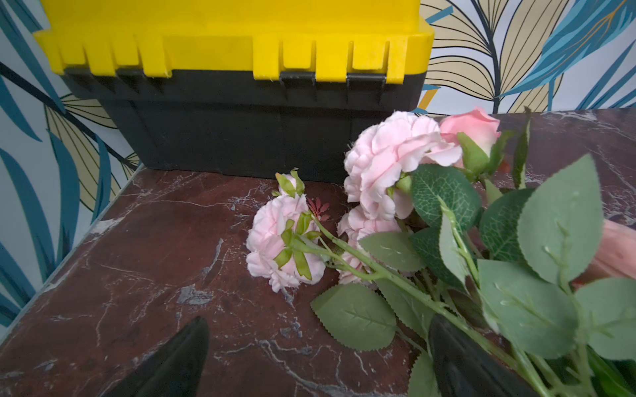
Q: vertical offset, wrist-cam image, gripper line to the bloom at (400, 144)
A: up: 2.1 inches
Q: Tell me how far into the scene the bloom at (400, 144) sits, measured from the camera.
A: roughly 5.3 inches
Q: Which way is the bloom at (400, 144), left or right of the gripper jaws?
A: right
